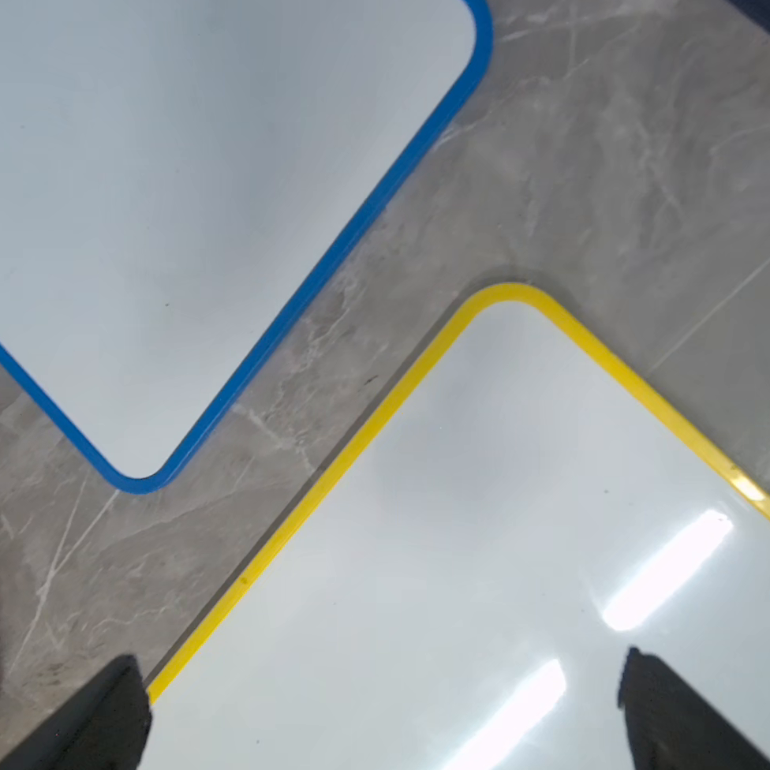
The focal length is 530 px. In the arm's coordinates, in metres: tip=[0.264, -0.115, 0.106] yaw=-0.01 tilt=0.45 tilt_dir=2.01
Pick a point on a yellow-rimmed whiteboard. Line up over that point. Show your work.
Yellow-rimmed whiteboard: at (388, 717)
Where the gripper would land: (446, 520)
Error right in the picture ≈ -0.020 m
Error up in the picture ≈ -0.072 m
Picture right, in the arm's axes = (cos(yaw), sin(yaw)) = (cos(-0.01), sin(-0.01)) = (1.000, -0.010)
Picture up, in the arm's axes = (-sin(yaw), cos(yaw)) = (0.010, 1.000)
Move = error right × picture right + error up × picture up = -0.020 × (1.000, -0.010) + (-0.072) × (0.010, 1.000) = (-0.021, -0.072) m
New position = tip + move = (0.264, -0.115) + (-0.021, -0.072) = (0.243, -0.187) m
Length of the move = √((-0.021)² + (-0.072)²) = 0.075 m
Already lined up (within 0.02 m)? 0.075 ≥ 0.02, so no
